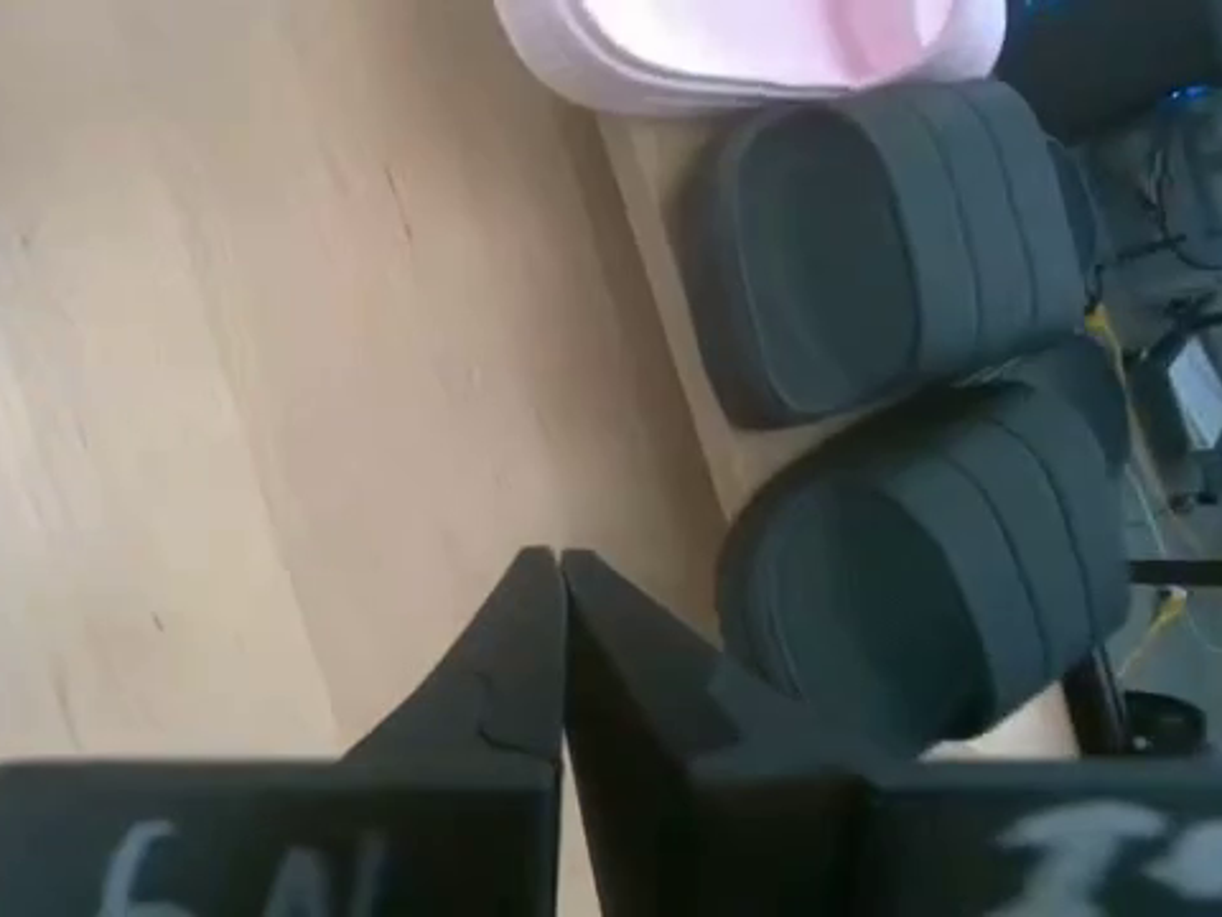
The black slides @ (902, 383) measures 3 in across.
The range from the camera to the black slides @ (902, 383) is 10 in.
